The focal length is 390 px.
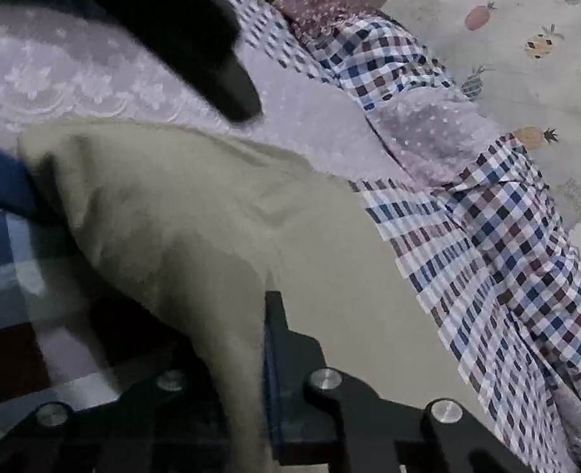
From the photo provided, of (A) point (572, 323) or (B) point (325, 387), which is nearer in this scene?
(B) point (325, 387)

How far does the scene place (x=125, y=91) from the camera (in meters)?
0.209

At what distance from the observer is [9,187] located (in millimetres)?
94

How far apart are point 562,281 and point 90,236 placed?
2.999ft

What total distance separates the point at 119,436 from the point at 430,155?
0.841 meters

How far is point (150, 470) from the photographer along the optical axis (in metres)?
0.056

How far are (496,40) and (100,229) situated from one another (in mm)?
1456

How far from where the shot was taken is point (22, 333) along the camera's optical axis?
4.24 inches

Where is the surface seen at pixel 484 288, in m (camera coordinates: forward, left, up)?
(0.709, -0.388, -0.110)

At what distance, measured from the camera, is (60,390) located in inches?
4.23

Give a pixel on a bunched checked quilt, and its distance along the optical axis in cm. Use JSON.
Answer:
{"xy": [509, 237], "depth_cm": 75.7}

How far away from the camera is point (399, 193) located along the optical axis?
0.613 meters

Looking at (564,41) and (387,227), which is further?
(564,41)

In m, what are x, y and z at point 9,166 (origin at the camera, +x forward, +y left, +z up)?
(0.095, 0.085, 0.020)

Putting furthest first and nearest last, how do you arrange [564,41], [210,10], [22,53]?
[564,41] > [22,53] > [210,10]

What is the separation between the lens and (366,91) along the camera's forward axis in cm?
83.1

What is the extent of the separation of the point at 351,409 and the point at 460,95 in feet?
3.515

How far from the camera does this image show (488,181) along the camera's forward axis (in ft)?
2.509
